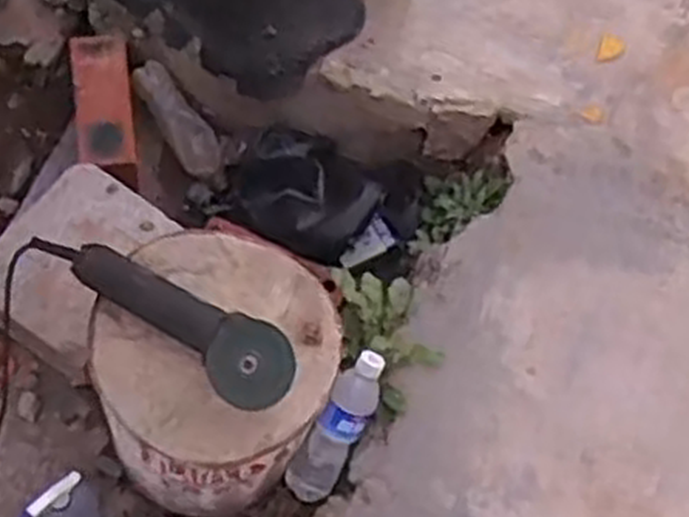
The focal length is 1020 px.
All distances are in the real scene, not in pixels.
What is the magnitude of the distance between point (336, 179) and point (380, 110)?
5.05 inches

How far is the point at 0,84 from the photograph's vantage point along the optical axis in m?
1.659

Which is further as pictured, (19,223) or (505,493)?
(19,223)

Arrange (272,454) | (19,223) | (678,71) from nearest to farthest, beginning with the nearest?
(272,454), (19,223), (678,71)

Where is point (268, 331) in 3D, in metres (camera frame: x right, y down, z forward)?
(-0.081, 0.077, 1.082)

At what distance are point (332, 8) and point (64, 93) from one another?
1.538ft

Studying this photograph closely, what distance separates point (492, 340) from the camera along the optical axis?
1.338 metres

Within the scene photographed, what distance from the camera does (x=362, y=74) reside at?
1528mm

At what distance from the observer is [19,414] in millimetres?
1418

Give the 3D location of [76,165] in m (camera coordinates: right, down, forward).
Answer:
(-0.385, -0.133, 1.441)

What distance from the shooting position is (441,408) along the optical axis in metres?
1.296

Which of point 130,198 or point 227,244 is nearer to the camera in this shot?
point 227,244

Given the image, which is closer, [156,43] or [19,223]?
[19,223]

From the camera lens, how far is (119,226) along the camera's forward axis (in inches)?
55.65

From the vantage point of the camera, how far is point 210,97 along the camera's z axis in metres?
1.600

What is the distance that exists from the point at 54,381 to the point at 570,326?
2.371ft

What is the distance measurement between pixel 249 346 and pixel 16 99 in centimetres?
80.8

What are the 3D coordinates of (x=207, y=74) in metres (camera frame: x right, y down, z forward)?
(-0.215, -0.289, 1.586)

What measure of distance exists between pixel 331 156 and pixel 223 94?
0.646 feet

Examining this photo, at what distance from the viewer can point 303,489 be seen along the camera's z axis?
4.465ft

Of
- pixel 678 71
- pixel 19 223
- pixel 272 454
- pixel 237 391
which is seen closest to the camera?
pixel 237 391

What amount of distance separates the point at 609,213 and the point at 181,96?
675 mm

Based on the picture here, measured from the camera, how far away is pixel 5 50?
1679 mm
